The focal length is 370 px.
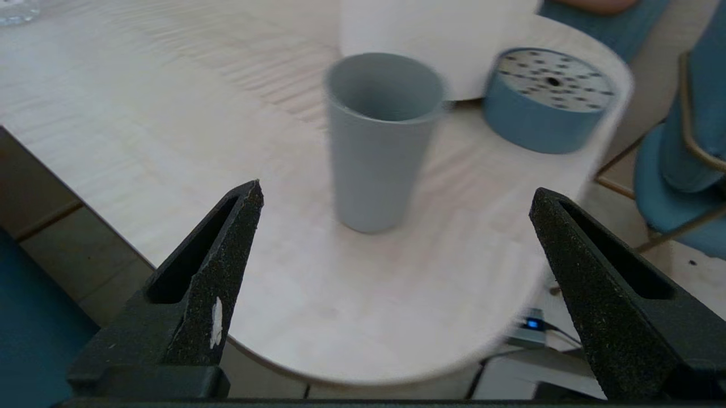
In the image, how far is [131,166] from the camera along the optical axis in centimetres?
32.7

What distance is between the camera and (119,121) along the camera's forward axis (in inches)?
14.47

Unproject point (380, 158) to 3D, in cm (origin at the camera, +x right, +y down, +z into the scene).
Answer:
(1.0, -3.1, 23.4)

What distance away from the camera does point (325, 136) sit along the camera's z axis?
0.37 meters

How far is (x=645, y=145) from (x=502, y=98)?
920 millimetres

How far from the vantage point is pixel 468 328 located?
24.9cm

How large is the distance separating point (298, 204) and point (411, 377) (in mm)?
160

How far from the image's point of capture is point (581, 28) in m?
1.09

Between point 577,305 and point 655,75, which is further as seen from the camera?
point 655,75

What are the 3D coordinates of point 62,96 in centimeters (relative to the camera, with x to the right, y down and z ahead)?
(-32.1, -11.9, 38.9)

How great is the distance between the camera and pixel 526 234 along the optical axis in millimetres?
308

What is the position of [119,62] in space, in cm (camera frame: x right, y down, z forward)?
(-29.4, -17.5, 44.1)

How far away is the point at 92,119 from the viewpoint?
0.37 meters

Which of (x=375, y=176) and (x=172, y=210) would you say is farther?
(x=172, y=210)

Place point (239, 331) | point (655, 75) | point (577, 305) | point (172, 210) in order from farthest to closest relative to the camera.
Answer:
point (655, 75), point (172, 210), point (239, 331), point (577, 305)

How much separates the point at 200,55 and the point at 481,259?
0.42 metres

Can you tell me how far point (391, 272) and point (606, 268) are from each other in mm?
192

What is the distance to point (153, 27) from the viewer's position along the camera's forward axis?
50.7 cm

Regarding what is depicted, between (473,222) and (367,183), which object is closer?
(367,183)

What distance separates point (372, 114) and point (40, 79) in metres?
0.39

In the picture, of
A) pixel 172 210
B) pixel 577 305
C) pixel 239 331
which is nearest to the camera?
pixel 577 305

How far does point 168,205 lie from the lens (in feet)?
0.98

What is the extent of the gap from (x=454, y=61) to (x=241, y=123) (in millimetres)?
223
